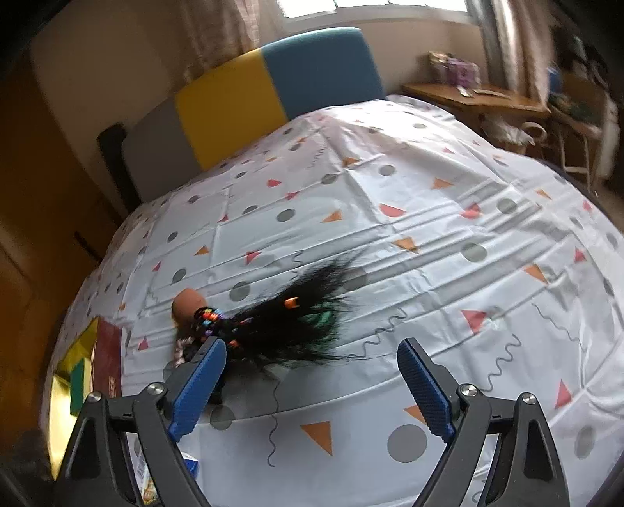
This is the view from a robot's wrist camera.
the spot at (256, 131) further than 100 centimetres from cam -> nope
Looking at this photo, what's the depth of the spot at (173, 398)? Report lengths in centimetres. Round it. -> 6 centimetres
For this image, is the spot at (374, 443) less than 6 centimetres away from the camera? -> nope
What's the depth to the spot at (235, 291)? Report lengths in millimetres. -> 293 millimetres
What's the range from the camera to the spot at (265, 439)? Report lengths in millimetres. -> 168 millimetres
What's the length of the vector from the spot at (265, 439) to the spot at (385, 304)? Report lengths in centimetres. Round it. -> 17 centimetres
